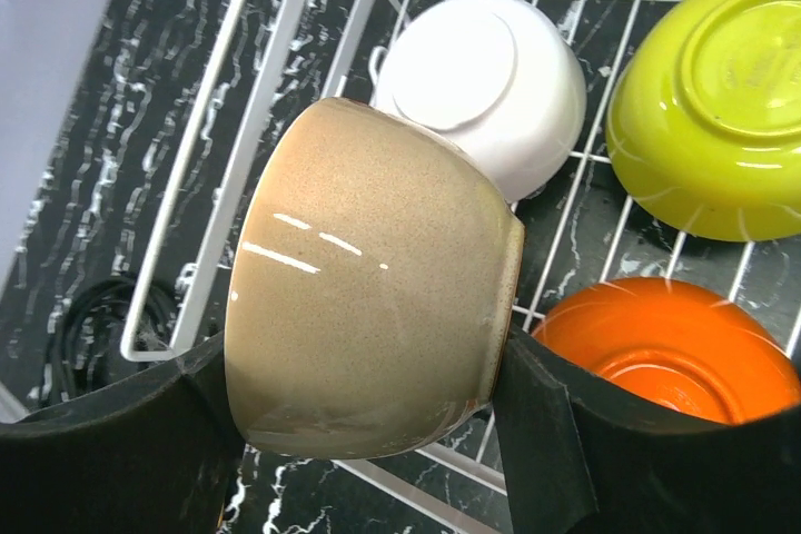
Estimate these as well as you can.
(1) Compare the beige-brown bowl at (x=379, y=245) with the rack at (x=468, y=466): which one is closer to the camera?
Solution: The beige-brown bowl
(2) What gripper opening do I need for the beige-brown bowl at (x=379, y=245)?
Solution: 65 millimetres
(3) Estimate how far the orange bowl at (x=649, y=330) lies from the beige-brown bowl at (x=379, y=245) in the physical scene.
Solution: 128 millimetres
